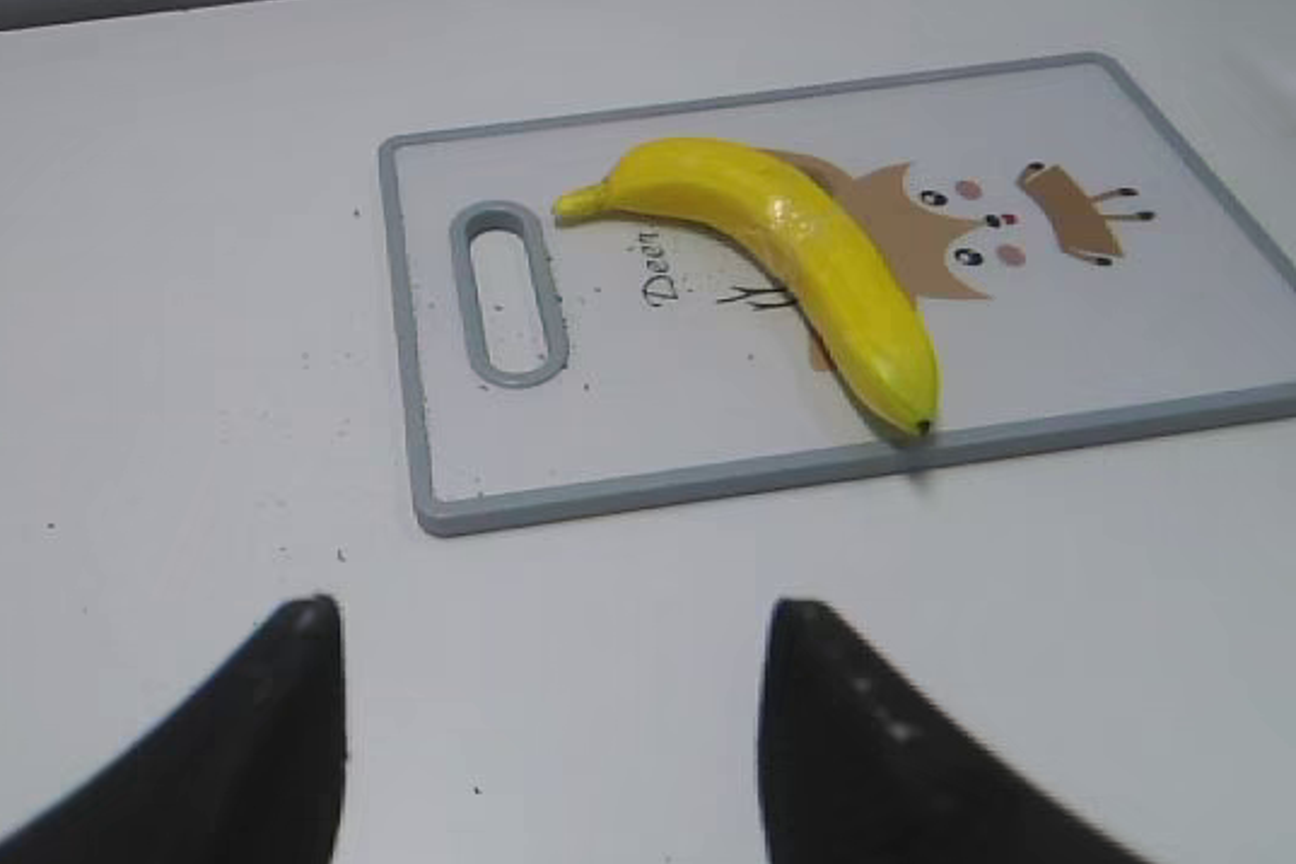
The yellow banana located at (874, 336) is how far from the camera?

About 0.434 m.

